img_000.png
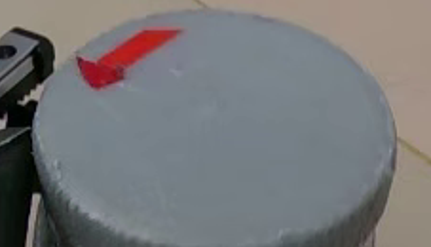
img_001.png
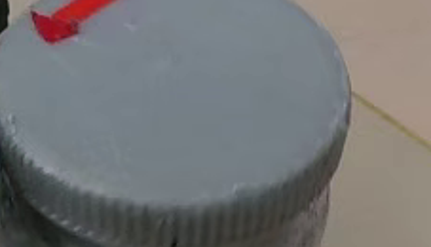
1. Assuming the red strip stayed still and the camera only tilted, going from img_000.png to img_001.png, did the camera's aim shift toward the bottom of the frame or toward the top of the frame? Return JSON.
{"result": "toward the bottom of the frame"}
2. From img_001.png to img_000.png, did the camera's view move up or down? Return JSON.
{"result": "up"}
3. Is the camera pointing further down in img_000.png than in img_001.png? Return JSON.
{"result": "no"}
